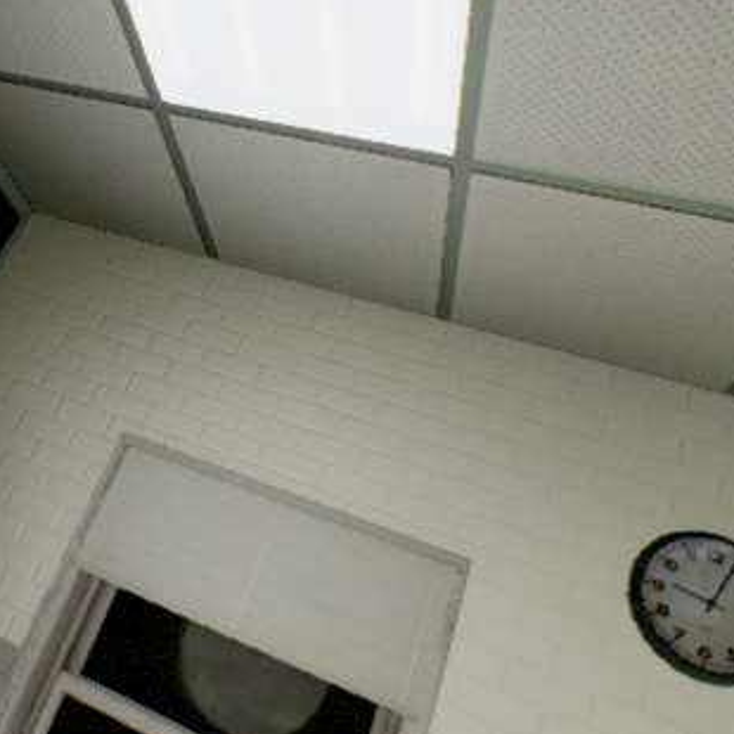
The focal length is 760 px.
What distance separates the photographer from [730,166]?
77.8 inches

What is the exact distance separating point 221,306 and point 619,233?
1.59 metres

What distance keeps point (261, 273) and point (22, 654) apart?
1.72m

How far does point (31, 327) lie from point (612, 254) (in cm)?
232

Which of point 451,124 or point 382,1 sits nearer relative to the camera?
point 382,1

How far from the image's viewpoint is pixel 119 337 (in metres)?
3.13

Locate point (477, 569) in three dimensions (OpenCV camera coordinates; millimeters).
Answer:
(336, 659, 2766)

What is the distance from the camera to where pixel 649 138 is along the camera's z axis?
6.41 ft

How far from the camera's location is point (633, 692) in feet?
8.63

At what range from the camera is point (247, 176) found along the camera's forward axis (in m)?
2.59

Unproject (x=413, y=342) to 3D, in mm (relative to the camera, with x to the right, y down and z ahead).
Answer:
(158, -114, 3106)

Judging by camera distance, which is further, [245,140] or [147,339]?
[147,339]

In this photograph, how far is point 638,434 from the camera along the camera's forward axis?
9.69 ft

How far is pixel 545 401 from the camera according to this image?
3004 mm

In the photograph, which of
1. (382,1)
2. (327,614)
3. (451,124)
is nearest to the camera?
(382,1)

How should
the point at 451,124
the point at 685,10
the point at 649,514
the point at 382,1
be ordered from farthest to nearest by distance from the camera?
the point at 649,514
the point at 451,124
the point at 382,1
the point at 685,10

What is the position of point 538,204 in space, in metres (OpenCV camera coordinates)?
(0.48, -0.48, 2.30)

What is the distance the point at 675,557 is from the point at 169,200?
84.5 inches

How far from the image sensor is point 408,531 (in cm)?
282

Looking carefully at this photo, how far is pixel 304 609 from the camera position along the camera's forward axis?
2.65m

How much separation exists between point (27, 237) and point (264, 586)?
196cm

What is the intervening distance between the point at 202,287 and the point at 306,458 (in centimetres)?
89

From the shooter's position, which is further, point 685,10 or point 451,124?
point 451,124
